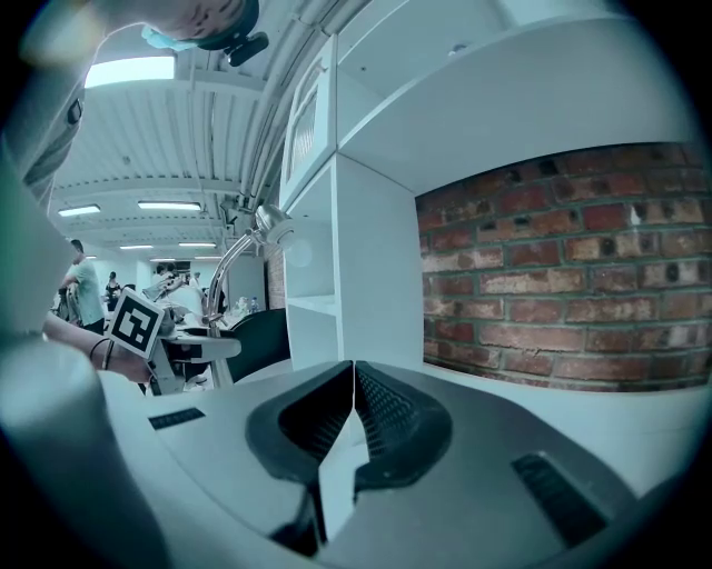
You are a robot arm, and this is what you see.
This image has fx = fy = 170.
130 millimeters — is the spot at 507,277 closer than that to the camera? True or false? False
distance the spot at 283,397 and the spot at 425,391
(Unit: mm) About 66 millimeters
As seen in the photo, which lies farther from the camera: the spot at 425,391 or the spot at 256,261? The spot at 256,261
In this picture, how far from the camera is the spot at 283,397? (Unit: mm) About 62 millimeters
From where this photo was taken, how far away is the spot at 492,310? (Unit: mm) About 315 millimeters
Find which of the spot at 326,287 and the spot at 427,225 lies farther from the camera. The spot at 326,287
